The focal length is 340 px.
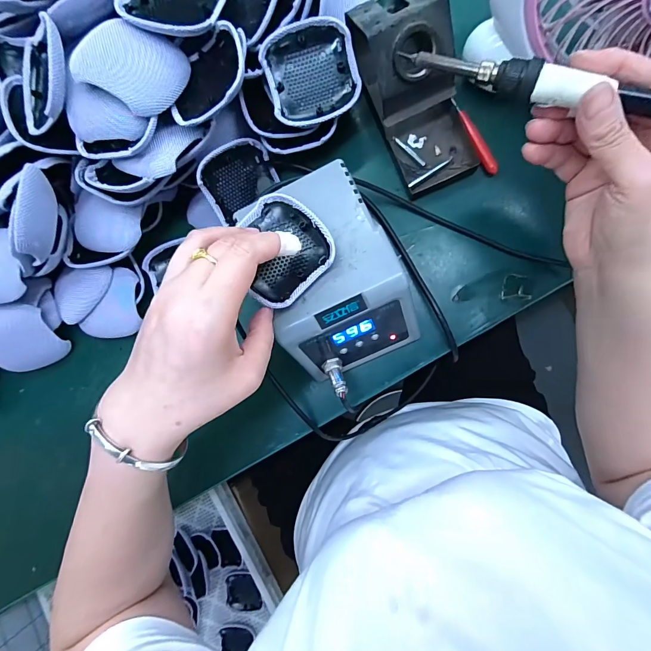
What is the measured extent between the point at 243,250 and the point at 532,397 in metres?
0.508

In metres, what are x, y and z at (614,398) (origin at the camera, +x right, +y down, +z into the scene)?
(0.246, 0.062, 0.293)

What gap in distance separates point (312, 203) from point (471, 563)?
0.900ft

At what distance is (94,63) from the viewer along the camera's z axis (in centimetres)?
27.4

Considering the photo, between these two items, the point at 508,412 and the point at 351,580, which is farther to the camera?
the point at 508,412

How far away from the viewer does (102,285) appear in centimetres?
37.0

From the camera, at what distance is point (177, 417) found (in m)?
0.206

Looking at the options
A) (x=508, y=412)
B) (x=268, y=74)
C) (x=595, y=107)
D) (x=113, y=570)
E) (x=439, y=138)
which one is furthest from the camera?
(x=508, y=412)

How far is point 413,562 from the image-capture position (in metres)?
0.223

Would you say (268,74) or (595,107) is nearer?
(595,107)

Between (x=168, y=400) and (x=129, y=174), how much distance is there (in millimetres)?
221

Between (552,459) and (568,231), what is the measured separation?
26.9cm

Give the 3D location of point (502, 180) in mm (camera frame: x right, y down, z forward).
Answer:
(174, -142, 338)

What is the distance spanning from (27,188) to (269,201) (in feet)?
0.726

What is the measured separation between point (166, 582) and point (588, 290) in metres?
0.435

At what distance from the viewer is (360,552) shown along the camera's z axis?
24.0 centimetres

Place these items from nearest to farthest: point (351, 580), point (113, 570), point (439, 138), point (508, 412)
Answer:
point (351, 580) < point (113, 570) < point (439, 138) < point (508, 412)

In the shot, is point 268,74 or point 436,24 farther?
point 268,74

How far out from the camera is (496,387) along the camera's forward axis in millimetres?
537

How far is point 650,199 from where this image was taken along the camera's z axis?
193 millimetres

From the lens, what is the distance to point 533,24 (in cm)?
26.2

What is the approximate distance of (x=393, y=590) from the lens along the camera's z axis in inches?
8.46

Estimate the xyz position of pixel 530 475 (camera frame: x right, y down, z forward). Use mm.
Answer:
(153, 112, 257)
